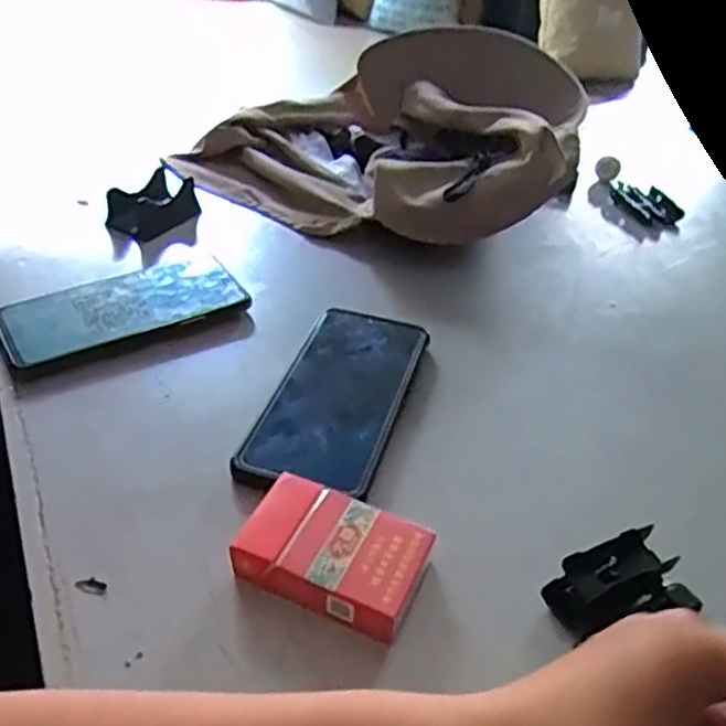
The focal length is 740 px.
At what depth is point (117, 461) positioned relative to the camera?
1.393 ft

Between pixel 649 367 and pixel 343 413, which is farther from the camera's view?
pixel 649 367

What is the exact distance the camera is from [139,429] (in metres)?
0.44

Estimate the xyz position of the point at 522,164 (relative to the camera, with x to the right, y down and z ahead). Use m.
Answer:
(0.126, -0.156, 0.586)

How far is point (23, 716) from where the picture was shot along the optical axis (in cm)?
21.3

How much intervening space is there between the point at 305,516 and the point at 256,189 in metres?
0.40

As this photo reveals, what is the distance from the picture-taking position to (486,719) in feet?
0.72

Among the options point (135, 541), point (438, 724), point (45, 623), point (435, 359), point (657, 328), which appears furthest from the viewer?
point (657, 328)

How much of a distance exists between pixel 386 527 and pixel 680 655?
17.1 cm

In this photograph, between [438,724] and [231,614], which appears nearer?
[438,724]

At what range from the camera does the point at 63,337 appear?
0.49 m

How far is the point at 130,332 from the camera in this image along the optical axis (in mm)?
503

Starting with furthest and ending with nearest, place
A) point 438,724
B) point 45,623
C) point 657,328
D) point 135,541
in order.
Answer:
point 657,328 > point 135,541 > point 45,623 > point 438,724

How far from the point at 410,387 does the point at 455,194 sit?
18.4 centimetres

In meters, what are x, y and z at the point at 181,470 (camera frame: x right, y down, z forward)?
(-0.104, 0.062, 0.427)

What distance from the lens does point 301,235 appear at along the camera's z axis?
640 mm

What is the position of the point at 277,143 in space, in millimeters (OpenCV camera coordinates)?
(-86, -219, 743)

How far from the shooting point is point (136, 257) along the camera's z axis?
2.040ft

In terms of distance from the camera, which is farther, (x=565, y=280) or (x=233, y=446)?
(x=565, y=280)

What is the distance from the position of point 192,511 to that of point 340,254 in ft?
0.91

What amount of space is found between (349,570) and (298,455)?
92mm

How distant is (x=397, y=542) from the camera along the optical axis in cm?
36.7

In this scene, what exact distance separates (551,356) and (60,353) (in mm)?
332
